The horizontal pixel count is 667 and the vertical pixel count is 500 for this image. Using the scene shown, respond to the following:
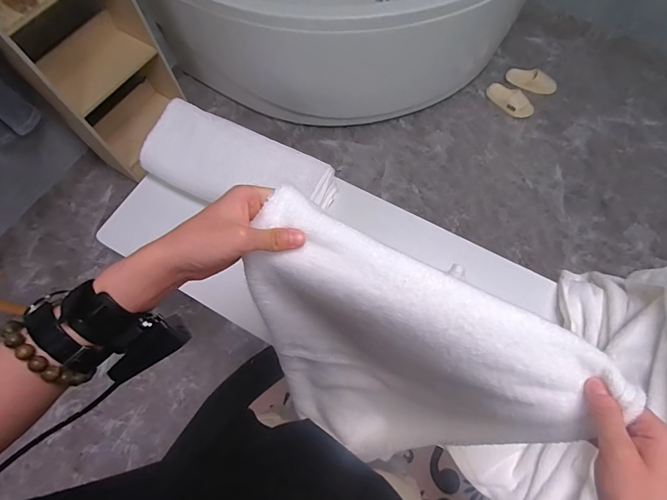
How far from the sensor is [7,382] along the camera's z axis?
27.0 centimetres

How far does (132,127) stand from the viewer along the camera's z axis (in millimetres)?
1696

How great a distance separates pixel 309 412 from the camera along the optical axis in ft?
2.03

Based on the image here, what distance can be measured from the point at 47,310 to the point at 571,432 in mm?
471

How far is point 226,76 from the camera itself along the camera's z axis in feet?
5.93

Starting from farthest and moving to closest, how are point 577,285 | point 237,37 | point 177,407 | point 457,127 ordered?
point 457,127 → point 237,37 → point 177,407 → point 577,285

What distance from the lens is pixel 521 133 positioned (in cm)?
181.5

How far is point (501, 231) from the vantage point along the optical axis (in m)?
1.65

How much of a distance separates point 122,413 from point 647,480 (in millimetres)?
1622

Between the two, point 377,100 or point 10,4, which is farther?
point 377,100

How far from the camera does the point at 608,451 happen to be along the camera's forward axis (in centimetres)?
29.5

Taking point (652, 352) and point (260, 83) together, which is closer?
point (652, 352)

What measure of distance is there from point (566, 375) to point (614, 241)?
1.67 m

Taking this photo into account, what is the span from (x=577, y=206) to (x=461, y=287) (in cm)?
172.7

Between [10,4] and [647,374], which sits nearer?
[647,374]

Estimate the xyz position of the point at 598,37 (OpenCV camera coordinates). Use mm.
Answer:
(1418, -1136, 1960)

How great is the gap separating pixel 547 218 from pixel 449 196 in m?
0.45

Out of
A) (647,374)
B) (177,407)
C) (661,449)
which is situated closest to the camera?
(661,449)

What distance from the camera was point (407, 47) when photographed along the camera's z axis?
1733 millimetres

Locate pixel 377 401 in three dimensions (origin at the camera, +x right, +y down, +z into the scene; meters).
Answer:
(0.067, 0.233, 0.562)

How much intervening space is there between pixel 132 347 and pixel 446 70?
1.90 meters

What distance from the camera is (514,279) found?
785mm

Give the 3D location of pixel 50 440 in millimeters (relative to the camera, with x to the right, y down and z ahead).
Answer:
(-1032, 695, 1331)
